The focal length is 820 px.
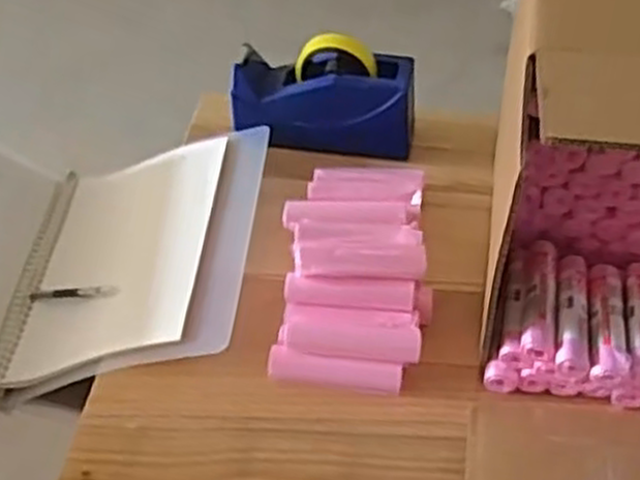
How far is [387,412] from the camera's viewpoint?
27.91 inches

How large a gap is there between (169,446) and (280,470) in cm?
9.9

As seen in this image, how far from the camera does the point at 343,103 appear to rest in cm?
91.2

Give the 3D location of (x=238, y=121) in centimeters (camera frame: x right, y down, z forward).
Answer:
(-8.7, -12.9, 95.6)

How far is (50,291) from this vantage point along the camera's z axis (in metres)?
0.88

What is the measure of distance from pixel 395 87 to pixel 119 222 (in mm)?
331

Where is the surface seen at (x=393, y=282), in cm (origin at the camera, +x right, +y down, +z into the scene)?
(6.9, 4.1, 74.3)

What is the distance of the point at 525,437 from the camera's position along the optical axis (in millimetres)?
687

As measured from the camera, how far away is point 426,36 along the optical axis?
167.9 cm

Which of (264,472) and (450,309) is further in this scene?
(450,309)

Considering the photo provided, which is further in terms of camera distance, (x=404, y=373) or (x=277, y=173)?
(x=277, y=173)

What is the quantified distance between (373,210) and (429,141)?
197 millimetres

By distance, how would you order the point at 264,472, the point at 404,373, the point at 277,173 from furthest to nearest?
the point at 277,173
the point at 404,373
the point at 264,472

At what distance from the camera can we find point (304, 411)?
0.71 m

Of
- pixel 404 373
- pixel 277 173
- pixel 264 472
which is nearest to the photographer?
pixel 264 472

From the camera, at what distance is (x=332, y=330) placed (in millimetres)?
729

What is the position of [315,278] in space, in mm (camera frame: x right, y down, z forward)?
(-1, 37, 750)

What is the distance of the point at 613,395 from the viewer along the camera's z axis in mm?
697

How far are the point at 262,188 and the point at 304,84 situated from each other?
0.13 meters

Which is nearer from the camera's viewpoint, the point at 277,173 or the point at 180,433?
the point at 180,433

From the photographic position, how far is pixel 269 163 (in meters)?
0.91

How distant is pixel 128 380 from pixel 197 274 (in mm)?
123

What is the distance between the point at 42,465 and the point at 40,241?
0.868 ft
